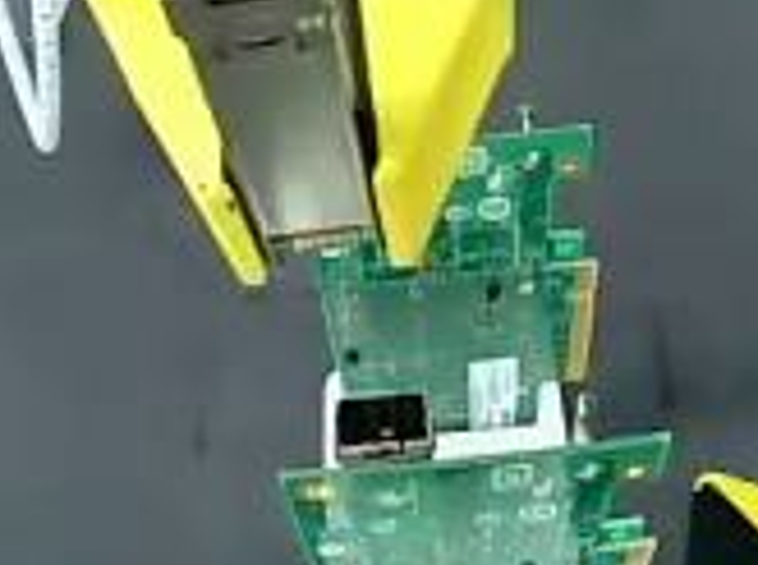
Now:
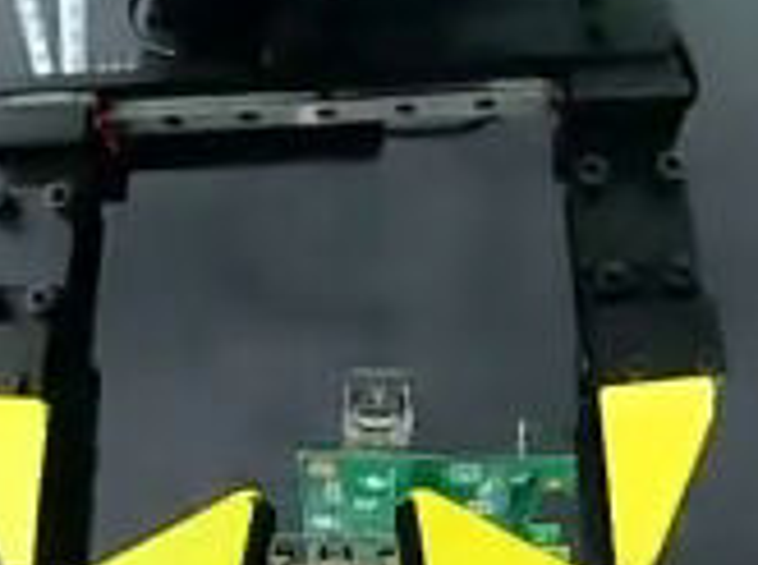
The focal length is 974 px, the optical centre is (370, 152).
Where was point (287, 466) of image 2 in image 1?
[303, 278]
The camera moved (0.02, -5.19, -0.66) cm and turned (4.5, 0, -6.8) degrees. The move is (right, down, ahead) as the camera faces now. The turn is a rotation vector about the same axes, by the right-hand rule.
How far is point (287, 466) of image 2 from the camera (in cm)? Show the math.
Same point in image 1: (303, 278)
Lens distortion: too large to triangulate
Depth ≈ 37.4 cm
